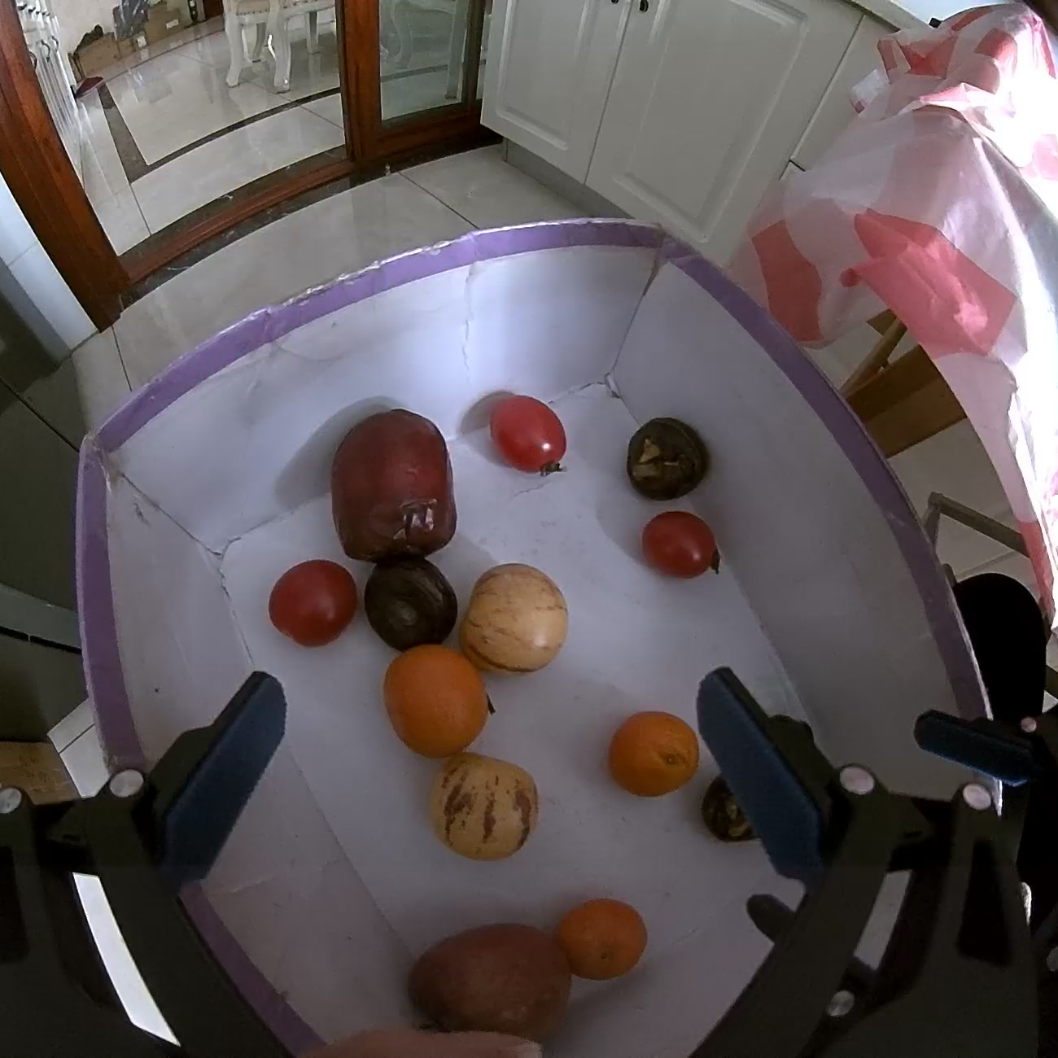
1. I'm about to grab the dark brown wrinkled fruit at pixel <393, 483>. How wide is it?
4.7 centimetres
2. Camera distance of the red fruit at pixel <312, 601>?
18.6 centimetres
